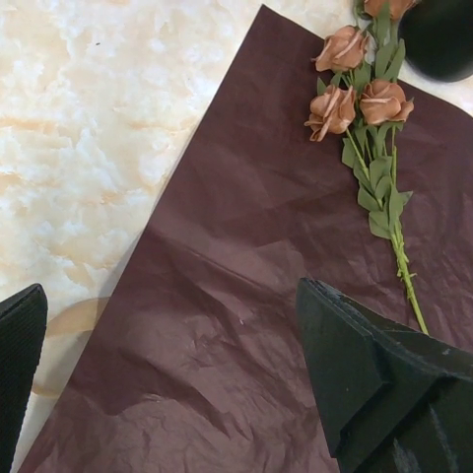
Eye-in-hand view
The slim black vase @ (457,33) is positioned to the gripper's right.
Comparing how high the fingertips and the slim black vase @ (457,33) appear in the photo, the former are lower.
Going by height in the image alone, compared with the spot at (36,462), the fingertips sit higher.
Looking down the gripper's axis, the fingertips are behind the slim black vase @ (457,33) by 12.4 inches.
